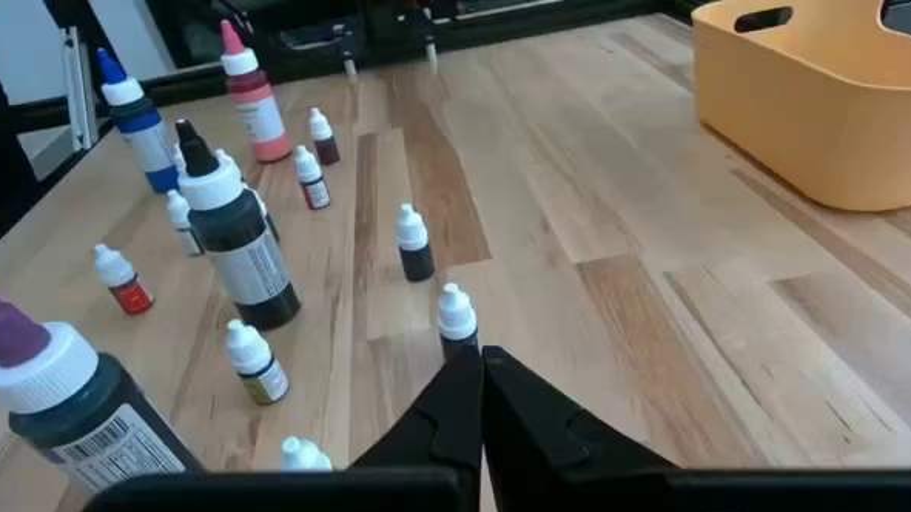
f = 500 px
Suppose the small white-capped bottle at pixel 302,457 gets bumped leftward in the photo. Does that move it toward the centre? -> no
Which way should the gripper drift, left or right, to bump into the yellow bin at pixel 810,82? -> right
